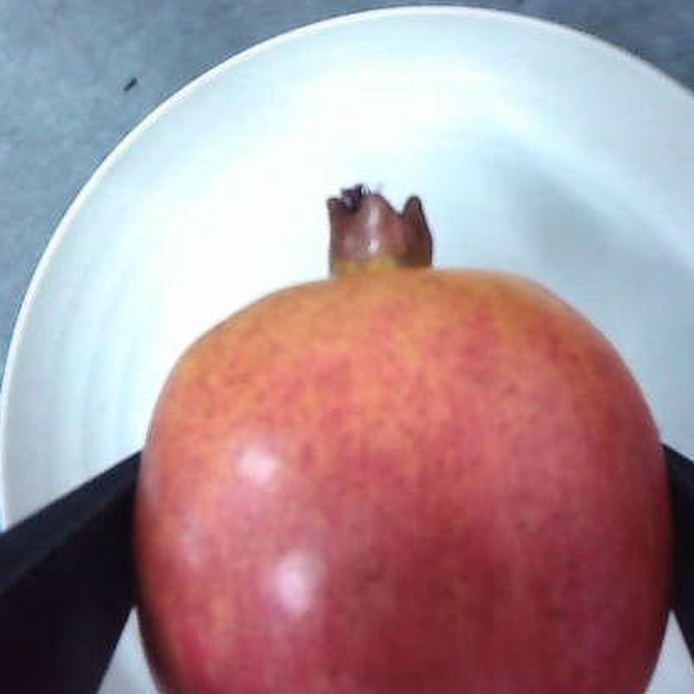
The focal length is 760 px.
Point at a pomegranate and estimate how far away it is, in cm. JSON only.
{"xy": [404, 491], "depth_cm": 8.0}
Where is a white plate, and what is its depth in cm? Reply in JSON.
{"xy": [563, 165], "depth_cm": 19.5}
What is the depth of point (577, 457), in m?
0.087
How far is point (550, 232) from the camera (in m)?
0.200
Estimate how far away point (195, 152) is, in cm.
20.4
